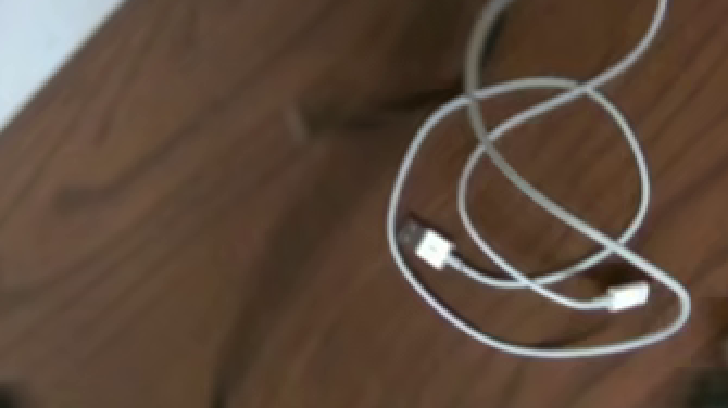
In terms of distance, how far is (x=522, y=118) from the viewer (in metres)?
0.335

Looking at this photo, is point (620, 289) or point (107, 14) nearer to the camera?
point (620, 289)

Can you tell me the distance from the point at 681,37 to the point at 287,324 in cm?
22.7

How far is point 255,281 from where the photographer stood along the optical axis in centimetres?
36.0

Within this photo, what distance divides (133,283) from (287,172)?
0.106 meters

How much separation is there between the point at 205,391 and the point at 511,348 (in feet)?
0.506

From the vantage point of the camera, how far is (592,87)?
12.89 inches

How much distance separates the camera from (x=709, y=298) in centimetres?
29.6

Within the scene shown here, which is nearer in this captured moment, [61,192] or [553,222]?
[553,222]

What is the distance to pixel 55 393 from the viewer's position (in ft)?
1.248

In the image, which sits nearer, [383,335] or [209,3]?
[383,335]

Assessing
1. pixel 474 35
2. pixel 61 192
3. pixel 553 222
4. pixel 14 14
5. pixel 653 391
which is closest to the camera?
pixel 653 391

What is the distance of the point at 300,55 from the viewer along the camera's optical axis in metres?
0.380

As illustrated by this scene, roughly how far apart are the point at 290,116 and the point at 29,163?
17.3 cm

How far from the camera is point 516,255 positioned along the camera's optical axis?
1.061 feet

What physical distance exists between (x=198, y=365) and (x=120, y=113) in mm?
156

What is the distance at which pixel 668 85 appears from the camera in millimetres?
320

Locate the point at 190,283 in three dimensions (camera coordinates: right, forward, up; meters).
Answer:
(-0.092, 0.371, -0.042)

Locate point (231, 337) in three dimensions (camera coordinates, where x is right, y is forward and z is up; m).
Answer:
(-0.068, 0.357, -0.068)

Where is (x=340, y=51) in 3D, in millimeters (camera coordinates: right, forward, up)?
(-13, 373, 81)

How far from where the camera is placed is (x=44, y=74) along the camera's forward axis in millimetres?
422

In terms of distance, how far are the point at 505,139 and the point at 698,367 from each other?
0.127 metres

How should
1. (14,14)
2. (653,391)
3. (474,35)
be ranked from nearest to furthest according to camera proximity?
(653,391), (474,35), (14,14)
